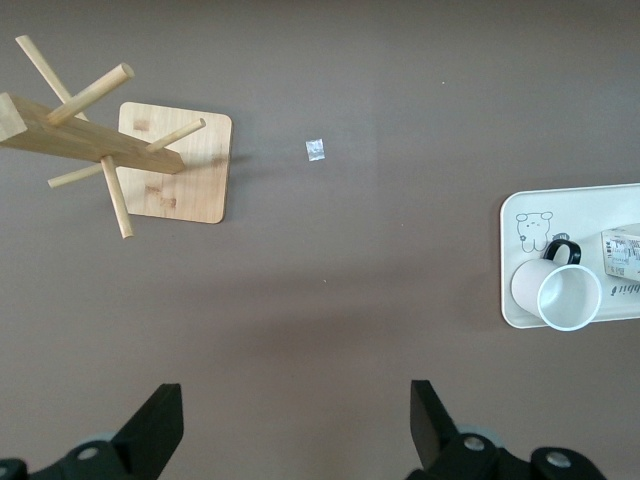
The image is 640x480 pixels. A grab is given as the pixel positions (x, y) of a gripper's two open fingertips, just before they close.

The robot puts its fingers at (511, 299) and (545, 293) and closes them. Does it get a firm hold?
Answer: Yes

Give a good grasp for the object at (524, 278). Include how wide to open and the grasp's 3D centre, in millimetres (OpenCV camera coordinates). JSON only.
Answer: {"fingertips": [[513, 314], [545, 297]], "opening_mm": 53, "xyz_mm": [303, 90, 565]}

